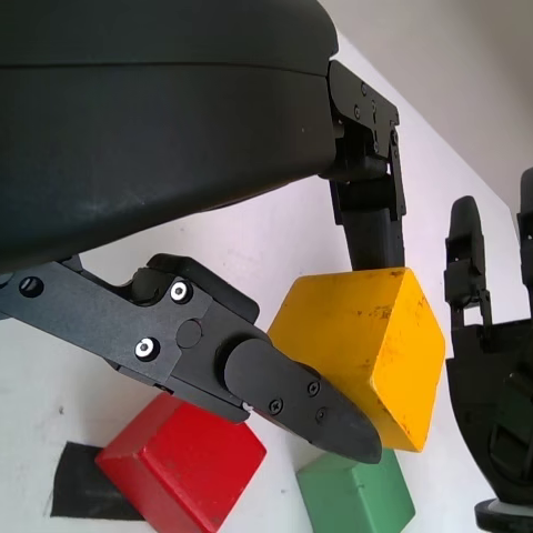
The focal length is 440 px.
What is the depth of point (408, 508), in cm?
26.0
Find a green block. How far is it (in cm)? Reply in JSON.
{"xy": [351, 496], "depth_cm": 23.9}
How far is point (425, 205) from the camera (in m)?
0.577
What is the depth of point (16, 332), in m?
0.185
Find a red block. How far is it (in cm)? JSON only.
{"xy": [183, 463], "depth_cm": 17.3}
